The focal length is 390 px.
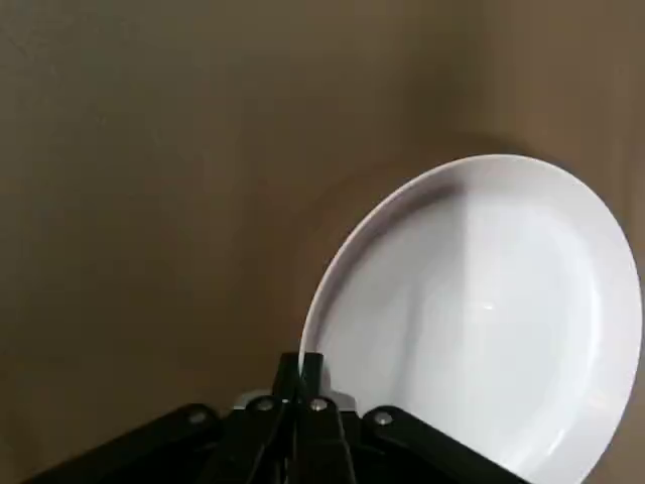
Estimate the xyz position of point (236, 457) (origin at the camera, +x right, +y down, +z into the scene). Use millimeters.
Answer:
(-18, 43, 80)

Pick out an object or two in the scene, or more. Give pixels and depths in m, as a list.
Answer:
- plate [485,313]: 0.189 m

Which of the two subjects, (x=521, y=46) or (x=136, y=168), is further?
(x=521, y=46)

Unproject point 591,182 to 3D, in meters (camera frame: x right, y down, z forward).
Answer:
(0.142, -0.035, 0.207)

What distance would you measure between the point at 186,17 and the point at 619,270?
0.225 metres

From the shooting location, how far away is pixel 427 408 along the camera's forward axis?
18.4 cm

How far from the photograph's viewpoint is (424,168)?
17.5 centimetres

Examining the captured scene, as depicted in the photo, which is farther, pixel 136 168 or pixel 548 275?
pixel 548 275

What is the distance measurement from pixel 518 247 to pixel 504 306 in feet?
0.097

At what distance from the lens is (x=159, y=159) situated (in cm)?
14.2

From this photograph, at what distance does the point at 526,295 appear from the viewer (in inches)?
7.66

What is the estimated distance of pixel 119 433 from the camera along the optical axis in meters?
0.147

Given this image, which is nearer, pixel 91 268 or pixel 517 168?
pixel 91 268

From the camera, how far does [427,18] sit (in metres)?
0.168

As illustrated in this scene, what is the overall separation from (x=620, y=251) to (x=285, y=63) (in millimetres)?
180

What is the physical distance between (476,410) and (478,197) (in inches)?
4.15

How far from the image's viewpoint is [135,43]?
0.135m

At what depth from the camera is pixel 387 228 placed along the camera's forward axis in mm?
166
